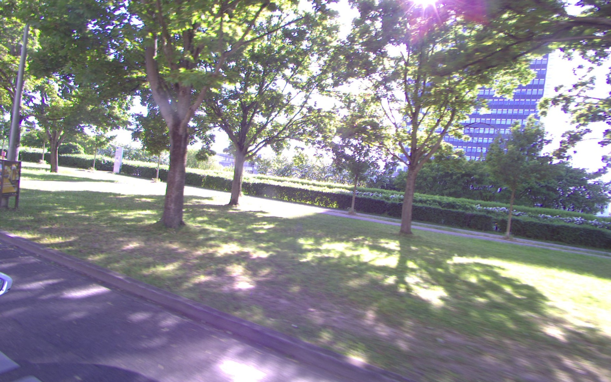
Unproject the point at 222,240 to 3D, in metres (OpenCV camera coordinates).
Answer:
(-2.07, 0.96, 7.70)

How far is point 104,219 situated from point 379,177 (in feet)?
132

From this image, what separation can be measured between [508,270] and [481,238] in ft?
35.9

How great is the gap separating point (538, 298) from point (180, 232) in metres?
7.98

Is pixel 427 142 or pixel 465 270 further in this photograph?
pixel 427 142

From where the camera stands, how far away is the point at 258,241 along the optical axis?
8.52 metres

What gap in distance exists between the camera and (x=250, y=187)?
31502mm

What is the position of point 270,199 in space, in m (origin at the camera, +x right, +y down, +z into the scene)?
(-3.40, -0.01, 29.40)

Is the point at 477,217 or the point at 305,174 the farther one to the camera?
the point at 305,174

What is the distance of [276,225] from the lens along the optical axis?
12.8 m

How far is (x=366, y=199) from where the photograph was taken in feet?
88.1

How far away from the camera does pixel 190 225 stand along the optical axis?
8.76 meters

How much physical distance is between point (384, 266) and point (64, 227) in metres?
7.36

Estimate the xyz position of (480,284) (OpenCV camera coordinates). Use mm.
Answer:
(3668, 1719, 6625)

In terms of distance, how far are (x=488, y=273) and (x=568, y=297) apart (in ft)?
5.69

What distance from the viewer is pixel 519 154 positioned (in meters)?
19.7

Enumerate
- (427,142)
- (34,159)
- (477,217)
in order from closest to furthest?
(427,142) < (477,217) < (34,159)

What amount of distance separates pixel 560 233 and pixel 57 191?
30.5m

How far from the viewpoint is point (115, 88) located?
32.0 ft

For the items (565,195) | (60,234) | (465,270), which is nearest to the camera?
(60,234)

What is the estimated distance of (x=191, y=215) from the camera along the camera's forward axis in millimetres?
12539

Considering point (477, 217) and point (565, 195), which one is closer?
point (477, 217)

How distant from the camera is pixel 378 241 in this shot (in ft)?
38.7
